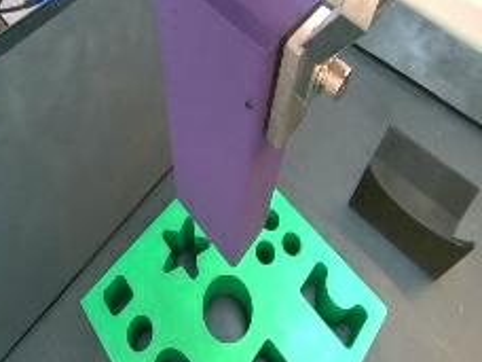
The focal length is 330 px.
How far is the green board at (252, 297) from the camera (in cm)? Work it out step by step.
Physical size ~ 30.9 cm
Edges: (85, 297), (377, 297)
Apparent size = 377 - 85 = 292 px
Depth = focal length * physical size / apparent size = 330 * 30.9 / 292 = 34.9 cm
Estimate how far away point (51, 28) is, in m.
0.390
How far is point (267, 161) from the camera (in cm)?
17.2
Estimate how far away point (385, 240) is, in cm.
42.9
